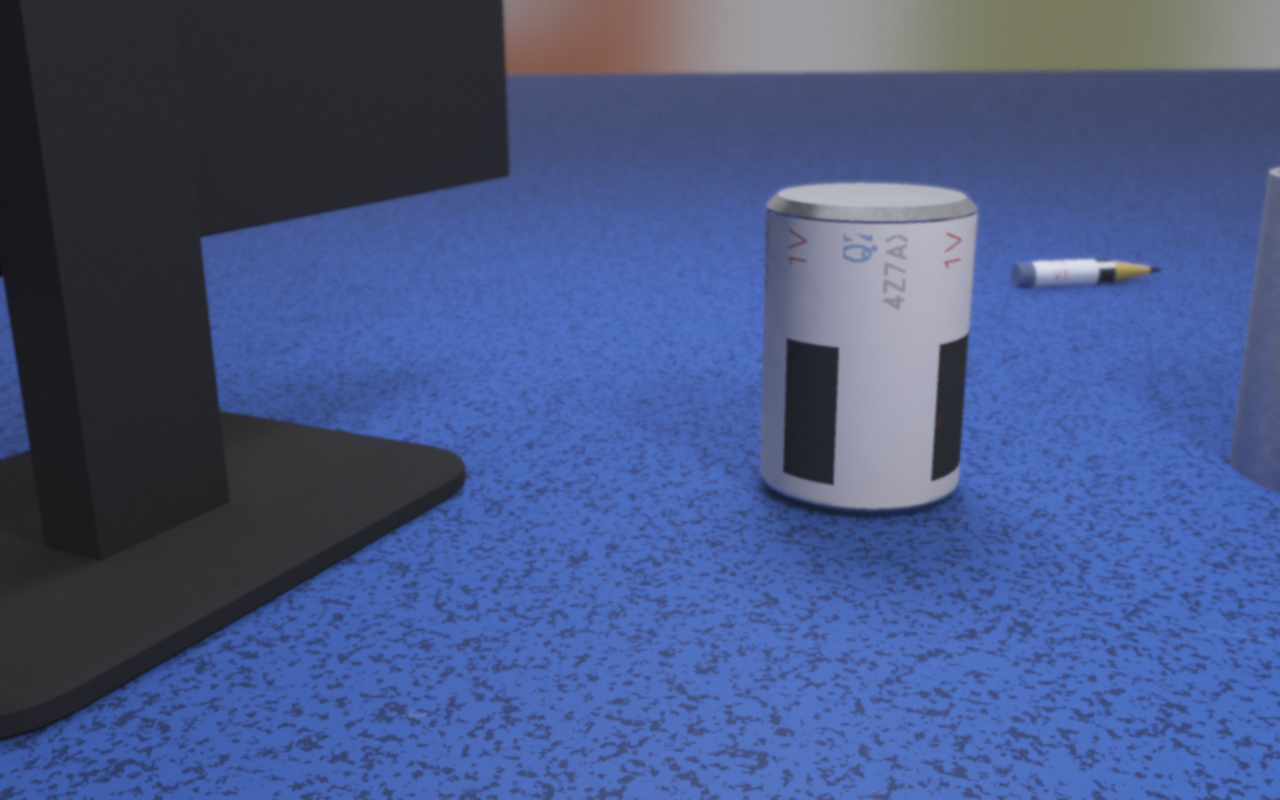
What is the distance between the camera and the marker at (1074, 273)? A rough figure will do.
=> 82 centimeters
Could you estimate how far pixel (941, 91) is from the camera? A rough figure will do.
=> 332 centimeters
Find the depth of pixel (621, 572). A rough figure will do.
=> 40 centimeters
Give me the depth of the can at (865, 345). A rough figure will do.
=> 42 centimeters
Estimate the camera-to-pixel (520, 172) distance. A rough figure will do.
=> 151 centimeters
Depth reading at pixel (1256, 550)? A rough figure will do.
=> 41 centimeters
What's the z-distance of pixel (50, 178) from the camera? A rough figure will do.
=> 35 centimeters
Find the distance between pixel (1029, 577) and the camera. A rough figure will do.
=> 39 centimeters
